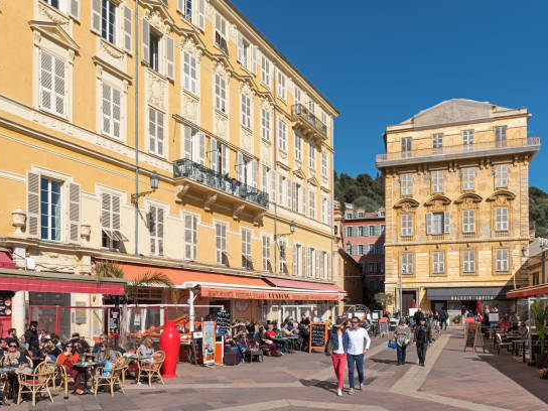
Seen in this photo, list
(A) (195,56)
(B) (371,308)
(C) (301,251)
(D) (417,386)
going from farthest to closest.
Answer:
(B) (371,308)
(C) (301,251)
(A) (195,56)
(D) (417,386)

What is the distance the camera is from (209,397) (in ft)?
39.9

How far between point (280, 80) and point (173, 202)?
13.2m

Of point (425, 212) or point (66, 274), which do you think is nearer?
point (66, 274)

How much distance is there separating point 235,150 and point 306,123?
856cm

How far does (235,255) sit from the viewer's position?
27.6 meters

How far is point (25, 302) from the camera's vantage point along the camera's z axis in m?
15.7

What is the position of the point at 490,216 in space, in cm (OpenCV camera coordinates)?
(1703, 83, 4901)

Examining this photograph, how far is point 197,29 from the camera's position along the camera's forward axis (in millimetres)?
25341

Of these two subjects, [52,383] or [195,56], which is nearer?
[52,383]

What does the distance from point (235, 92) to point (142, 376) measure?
16790mm

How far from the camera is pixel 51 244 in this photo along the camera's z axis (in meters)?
16.8

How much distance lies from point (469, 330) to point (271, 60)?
16.9m

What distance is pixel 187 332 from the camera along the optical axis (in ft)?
59.5

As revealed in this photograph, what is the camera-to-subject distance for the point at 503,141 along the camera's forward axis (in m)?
49.4

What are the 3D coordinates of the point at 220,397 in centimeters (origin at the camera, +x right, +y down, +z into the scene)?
(-106, 378, 1218)

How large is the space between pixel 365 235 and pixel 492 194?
22.3 metres

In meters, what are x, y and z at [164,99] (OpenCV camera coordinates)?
(-4.03, -3.92, 22.80)

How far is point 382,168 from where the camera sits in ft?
172

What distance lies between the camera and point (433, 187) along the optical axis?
168 ft

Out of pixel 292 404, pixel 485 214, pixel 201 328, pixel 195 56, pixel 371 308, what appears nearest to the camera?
pixel 292 404

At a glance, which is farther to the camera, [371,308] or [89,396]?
[371,308]

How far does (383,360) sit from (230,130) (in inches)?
486
